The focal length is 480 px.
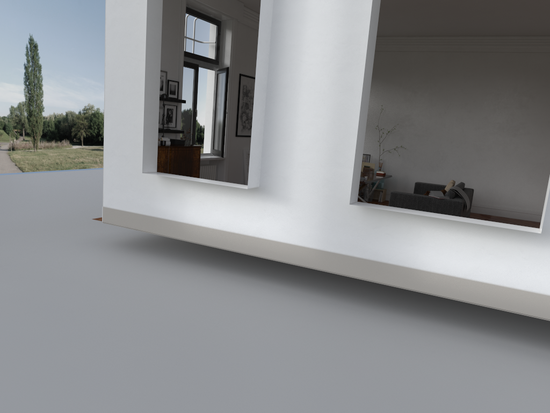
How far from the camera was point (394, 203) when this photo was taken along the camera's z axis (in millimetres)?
8597

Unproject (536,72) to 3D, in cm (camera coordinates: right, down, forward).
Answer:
(570, -315, 1038)

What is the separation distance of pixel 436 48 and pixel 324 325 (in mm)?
8579

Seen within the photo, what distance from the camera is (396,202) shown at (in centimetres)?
858

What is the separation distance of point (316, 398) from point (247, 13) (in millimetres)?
8442

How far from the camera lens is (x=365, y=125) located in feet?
17.2

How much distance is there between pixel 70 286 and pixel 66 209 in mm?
4725

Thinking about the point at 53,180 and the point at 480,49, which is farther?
the point at 53,180

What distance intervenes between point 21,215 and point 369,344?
7.25 metres

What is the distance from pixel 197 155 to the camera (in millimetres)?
8108

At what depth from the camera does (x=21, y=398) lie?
3.41m

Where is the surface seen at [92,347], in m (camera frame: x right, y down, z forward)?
(-1.62, 1.16, 4.23)

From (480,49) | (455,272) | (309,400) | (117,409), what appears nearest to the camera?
(117,409)

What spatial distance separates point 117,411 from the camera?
3357 millimetres

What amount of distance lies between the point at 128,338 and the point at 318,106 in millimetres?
3227

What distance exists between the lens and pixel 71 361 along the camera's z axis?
13.0 ft

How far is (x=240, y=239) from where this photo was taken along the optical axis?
621 cm

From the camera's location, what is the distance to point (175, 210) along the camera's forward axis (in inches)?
261

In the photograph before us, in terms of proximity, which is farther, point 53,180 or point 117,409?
point 53,180

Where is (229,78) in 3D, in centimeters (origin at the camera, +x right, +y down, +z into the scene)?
(-93, -284, 980)

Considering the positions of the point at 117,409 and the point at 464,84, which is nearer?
the point at 117,409

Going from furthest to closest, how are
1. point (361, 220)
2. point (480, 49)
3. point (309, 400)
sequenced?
1. point (480, 49)
2. point (361, 220)
3. point (309, 400)

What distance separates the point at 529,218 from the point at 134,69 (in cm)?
904
